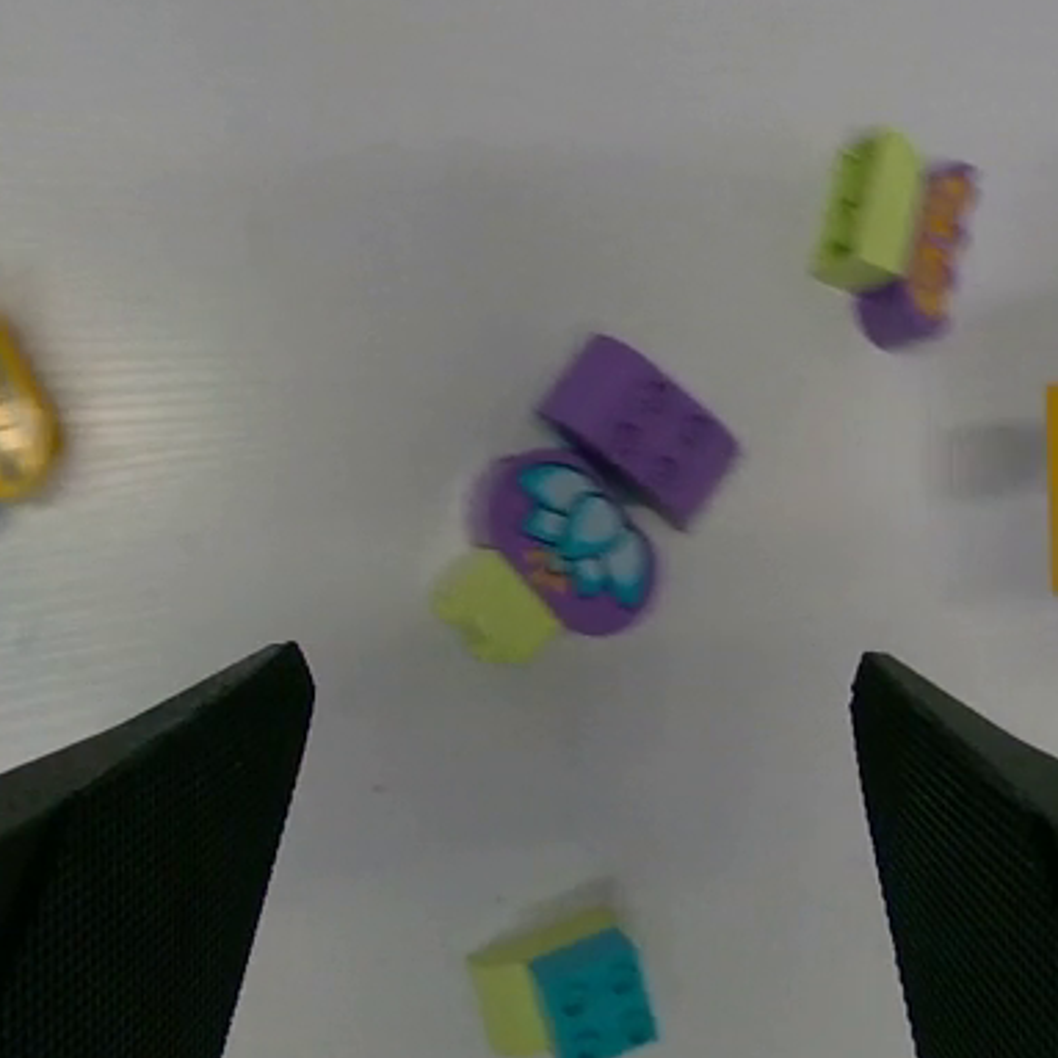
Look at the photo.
Printed on a clear overhead transparency and flipped over, which side of the purple brick located at (x=617, y=407) would the lego located at (x=877, y=172) show up on, left or right?
Left
Which piece, right or left, would the lime green brick located at (x=501, y=620) land in if the picture were sliced top to bottom at a point between the lime green brick located at (x=501, y=620) and the lego located at (x=877, y=172)?
Left
Treating the picture as a map oriented with south at the top, which is further south: the lego located at (x=877, y=172) or the lime green brick located at (x=501, y=620)?
The lego
